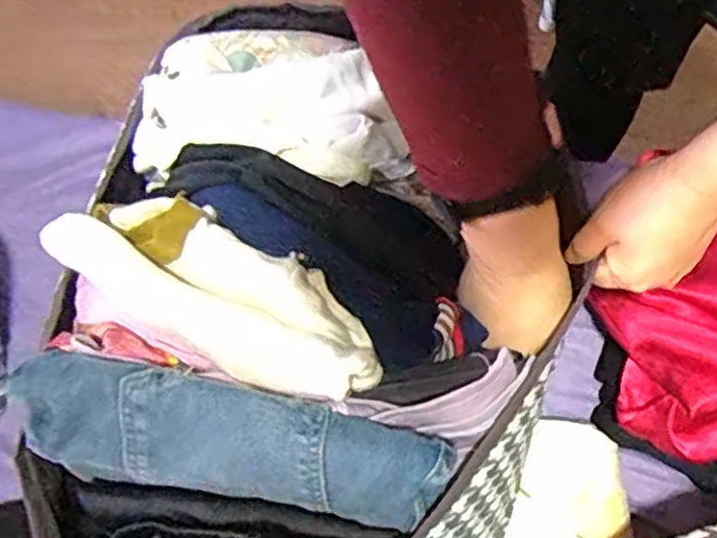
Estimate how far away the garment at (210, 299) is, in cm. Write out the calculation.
Edge pixels: (55, 218), (380, 380)
True size ≈ 22.8 cm
Apparent size = √((380 - 55)² + (380 - 218)²) = 363 px
Focal length ≈ 720 px
Distance = focal length × true size / apparent size = 720 × 22.8 / 363 = 45.2 cm
